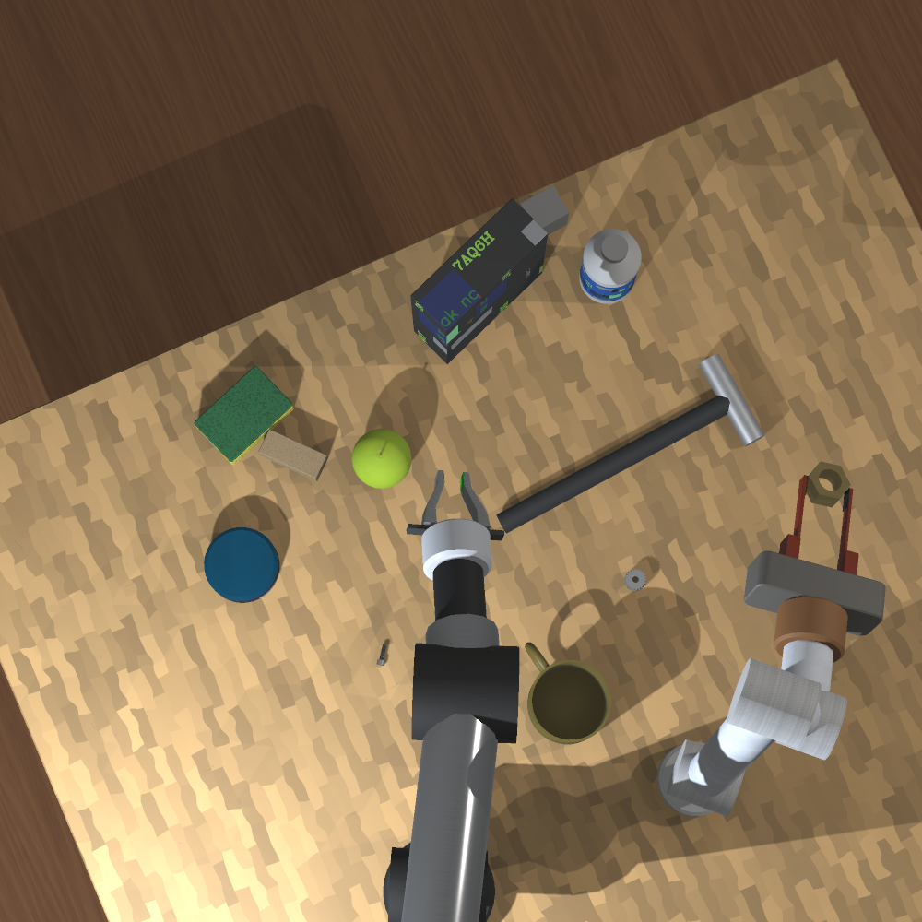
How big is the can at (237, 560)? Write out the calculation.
Physical size ≈ 8.7 cm
Endpoints: (215, 538), (268, 591)
Size in the image = √((268 − 215)² + (591 − 538)²) = 75 px
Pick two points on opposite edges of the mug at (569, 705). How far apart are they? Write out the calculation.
Physical size ≈ 9.5 cm
Endpoints: (567, 660), (571, 743)
Size in the image = √((571 − 567)² + (743 − 660)²) = 83 px
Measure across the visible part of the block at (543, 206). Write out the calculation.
Physical size ≈ 4.6 cm
Endpoints: (536, 194), (556, 228)
Size in the image = √((556 − 536)² + (228 − 194)²) = 39 px
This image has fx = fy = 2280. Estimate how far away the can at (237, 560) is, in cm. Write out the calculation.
Distance from the camera = focal length × physical size ÷ size in the image = 2280 × 8.7 ÷ 75 = 264.5 cm
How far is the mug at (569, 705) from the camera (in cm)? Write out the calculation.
Distance from the camera = focal length × physical size ÷ size in the image = 2280 × 9.5 ÷ 83 = 261.0 cm
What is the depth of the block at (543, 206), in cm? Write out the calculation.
Distance from the camera = focal length × physical size ÷ size in the image = 2280 × 4.6 ÷ 39 = 268.9 cm
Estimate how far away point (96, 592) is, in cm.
263.8
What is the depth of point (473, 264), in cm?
250.1
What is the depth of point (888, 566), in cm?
264.2
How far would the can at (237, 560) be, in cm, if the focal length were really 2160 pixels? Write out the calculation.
Distance from the camera = focal length × physical size ÷ size in the image = 2160 × 8.7 ÷ 75 = 250.6 cm
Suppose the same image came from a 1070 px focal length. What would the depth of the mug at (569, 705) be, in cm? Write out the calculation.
Distance from the camera = focal length × physical size ÷ size in the image = 1070 × 9.5 ÷ 83 = 122.5 cm
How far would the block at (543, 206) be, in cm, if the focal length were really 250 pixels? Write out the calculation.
Distance from the camera = focal length × physical size ÷ size in the image = 250 × 4.6 ÷ 39 = 29.5 cm
